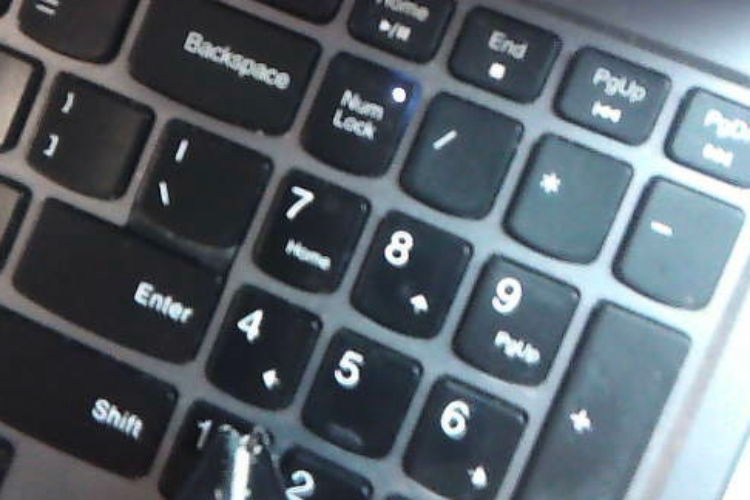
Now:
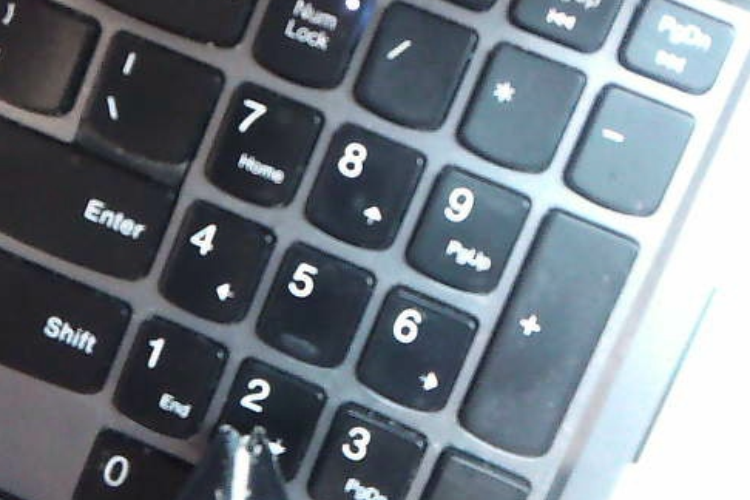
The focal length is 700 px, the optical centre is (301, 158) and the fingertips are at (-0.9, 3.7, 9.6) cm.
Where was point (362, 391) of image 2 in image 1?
[409, 484]
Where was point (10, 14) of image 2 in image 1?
[69, 103]
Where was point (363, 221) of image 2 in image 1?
[410, 309]
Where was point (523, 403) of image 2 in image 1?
out of view
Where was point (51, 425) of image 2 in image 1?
out of view
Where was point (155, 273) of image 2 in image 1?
[202, 358]
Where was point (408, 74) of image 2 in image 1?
[454, 164]
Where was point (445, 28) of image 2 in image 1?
[490, 119]
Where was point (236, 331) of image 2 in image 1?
[282, 418]
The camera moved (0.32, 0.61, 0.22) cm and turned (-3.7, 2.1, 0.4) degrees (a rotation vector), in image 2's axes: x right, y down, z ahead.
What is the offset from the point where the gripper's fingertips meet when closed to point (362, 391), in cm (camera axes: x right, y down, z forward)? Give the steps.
In image 1: (409, 484)
Lens distortion: small
With the camera's turn undone = (409, 484) rotated by (3.7, -2.1, -0.4) degrees = (382, 428)
Parallax in y = 428 - 391 = 37 px
Pixels from centre = 428 - 158 = 270 px
Depth = (focal length × move down - pixels from centre × move ahead) / parallax = (700 × 0.61 - 270 × 0.22) / 37 = (427 - 59.4) / 37 = 367.6 / 37 = 9.9 cm
Right of the camera = (x - centre x) × depth / focal length = (362 - 301) × 9.9 / 700 = 0.9 cm
Down from the camera = (y - centre y) × depth / focal length = (391 - 158) × 9.9 / 700 = 3.3 cm
Offset = (right, down, depth) - fingertips = (0.9, 3.3, 9.9) - (-0.9, 3.7, 9.6) = (1.8, -0.4, 0.3) cm
Would the fingertips close on that exact spot? maybe
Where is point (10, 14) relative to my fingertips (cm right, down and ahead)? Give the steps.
In image 1: (69, 103)
Lens distortion: small
With the camera's turn undone = (69, 103) rotated by (3.7, -2.1, -0.4) degrees = (38, 58)
Parallax in y = 58 - 14 = 44 px
Pixels from centre = 58 - 158 = -100 px
Depth = (focal length × move down - pixels from centre × move ahead) / parallax = (700 × 0.61 - (-100) × 0.22) / 44 = (427 - (-22)) / 44 = 449 / 44 = 10.2 cm
Right of the camera = (x - centre x) × depth / focal length = (10 - 301) × 10.2 / 700 = -4.2 cm
Down from the camera = (y - centre y) × depth / focal length = (14 - 158) × 10.2 / 700 = -2.1 cm
Offset = (right, down, depth) - fingertips = (-4.2, -2.1, 10.2) - (-0.9, 3.7, 9.6) = (-3.3, -5.8, 0.6) cm
Would the fingertips close on that exact spot? no
